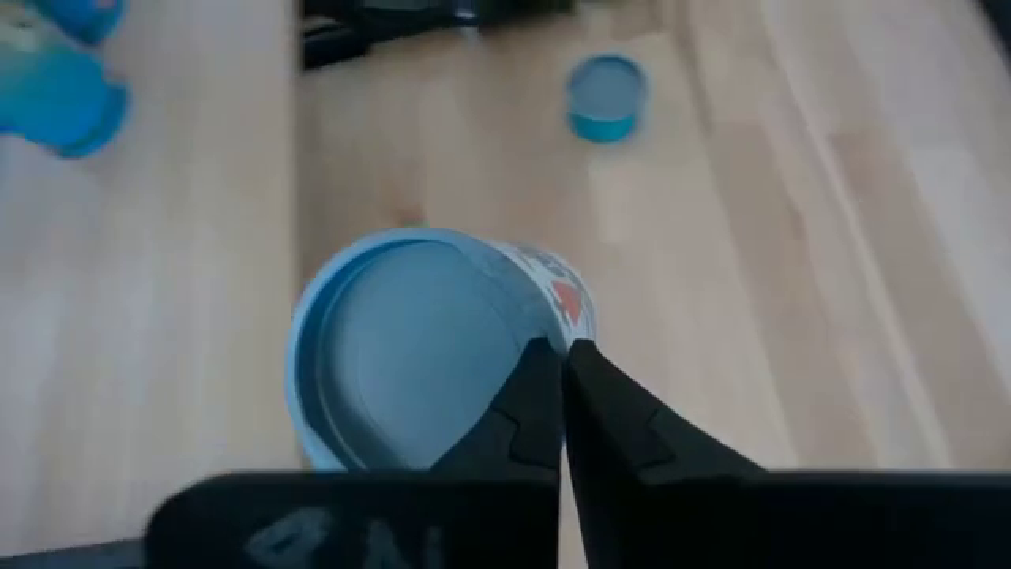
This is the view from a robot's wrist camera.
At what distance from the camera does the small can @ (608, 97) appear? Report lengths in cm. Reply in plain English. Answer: The small can @ (608, 97) lies at roughly 40.6 centimetres from the camera.
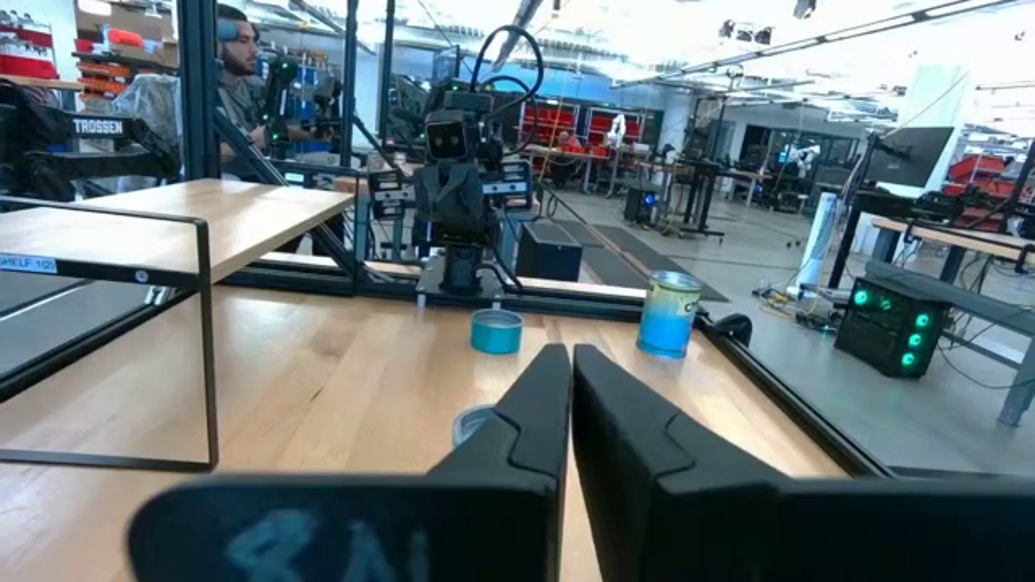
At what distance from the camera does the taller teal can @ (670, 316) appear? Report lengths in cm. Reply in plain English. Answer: The taller teal can @ (670, 316) lies at roughly 66.1 centimetres from the camera.
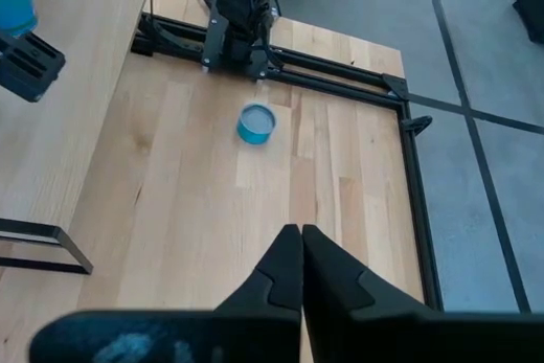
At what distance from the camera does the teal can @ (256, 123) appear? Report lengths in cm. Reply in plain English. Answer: The teal can @ (256, 123) lies at roughly 58.7 centimetres from the camera.
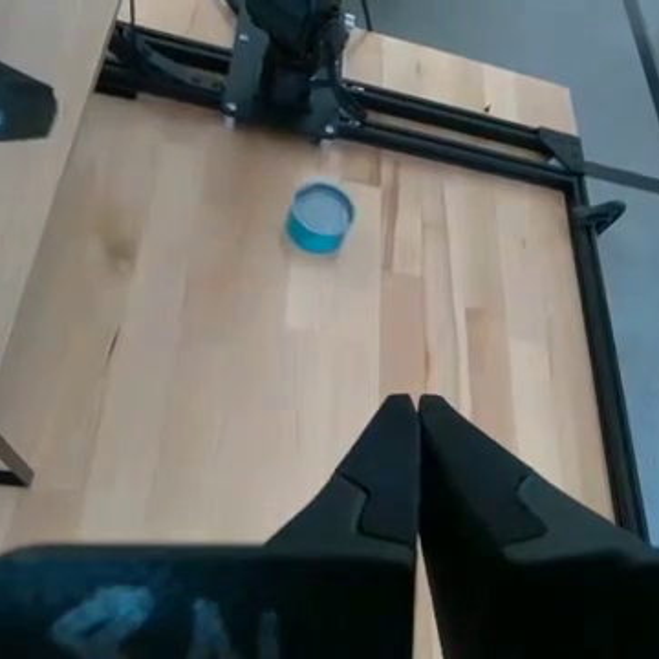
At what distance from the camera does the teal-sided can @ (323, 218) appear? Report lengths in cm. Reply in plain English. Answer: The teal-sided can @ (323, 218) lies at roughly 58.5 centimetres from the camera.
